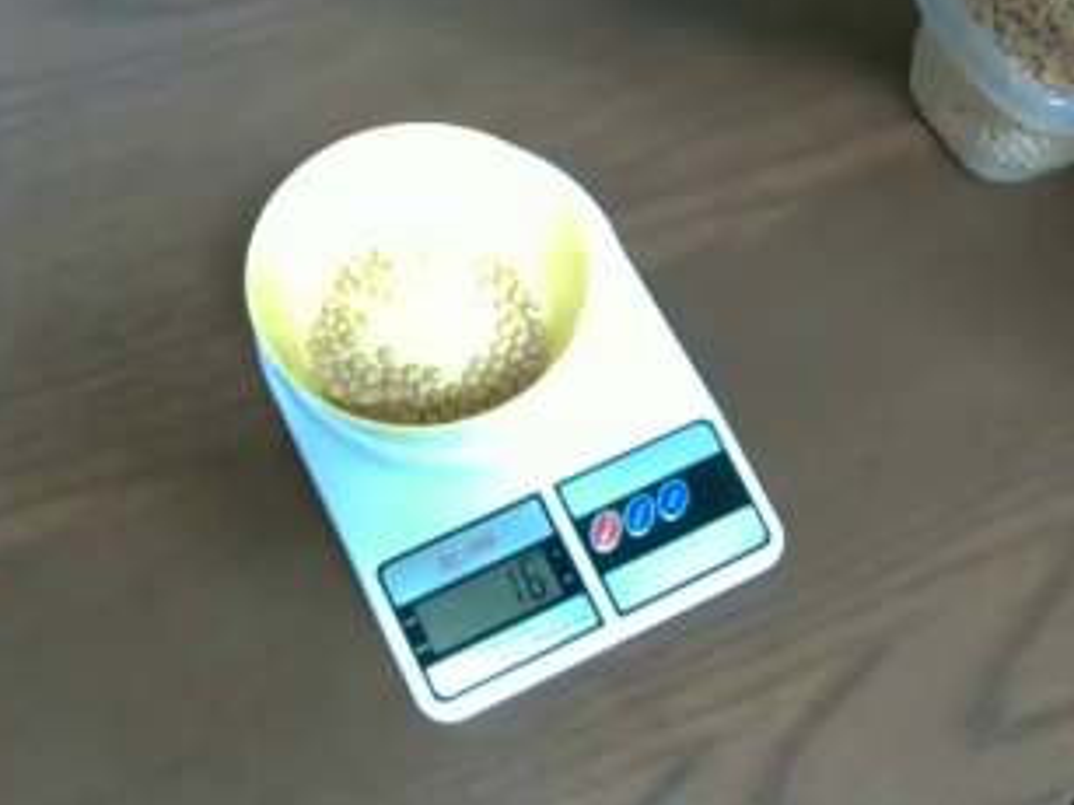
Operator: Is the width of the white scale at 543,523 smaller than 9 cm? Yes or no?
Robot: no
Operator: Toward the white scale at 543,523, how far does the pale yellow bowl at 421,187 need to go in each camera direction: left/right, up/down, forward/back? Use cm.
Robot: 4.5 cm right, 12.5 cm down, 0.1 cm forward
